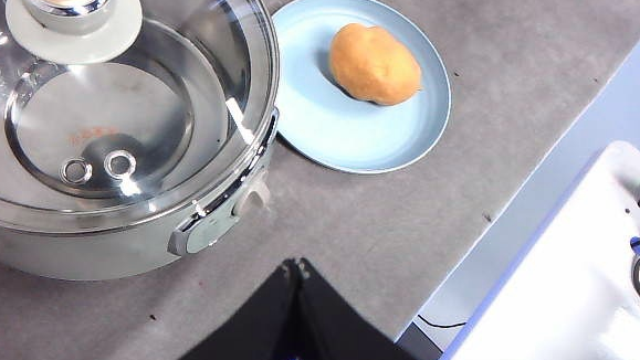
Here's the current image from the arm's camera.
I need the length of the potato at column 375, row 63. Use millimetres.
94
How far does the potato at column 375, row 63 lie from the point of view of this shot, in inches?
18.1
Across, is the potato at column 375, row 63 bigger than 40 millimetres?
yes
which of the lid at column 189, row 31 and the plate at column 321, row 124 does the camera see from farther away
plate
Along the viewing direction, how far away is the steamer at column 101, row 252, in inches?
11.8
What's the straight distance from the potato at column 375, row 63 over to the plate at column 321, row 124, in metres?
0.075
